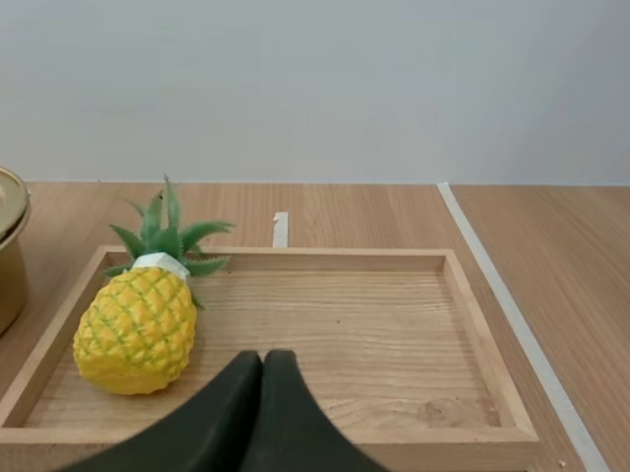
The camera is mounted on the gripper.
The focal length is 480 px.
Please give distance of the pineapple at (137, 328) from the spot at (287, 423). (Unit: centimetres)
approximately 16.9 centimetres
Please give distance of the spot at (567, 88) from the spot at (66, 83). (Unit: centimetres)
approximately 46.1 centimetres
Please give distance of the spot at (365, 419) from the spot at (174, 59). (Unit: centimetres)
approximately 34.0 centimetres
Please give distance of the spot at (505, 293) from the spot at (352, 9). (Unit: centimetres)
approximately 26.3 centimetres
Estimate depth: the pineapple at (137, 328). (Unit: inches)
approximately 9.0 inches
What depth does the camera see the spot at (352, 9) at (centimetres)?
approximately 40.3 centimetres
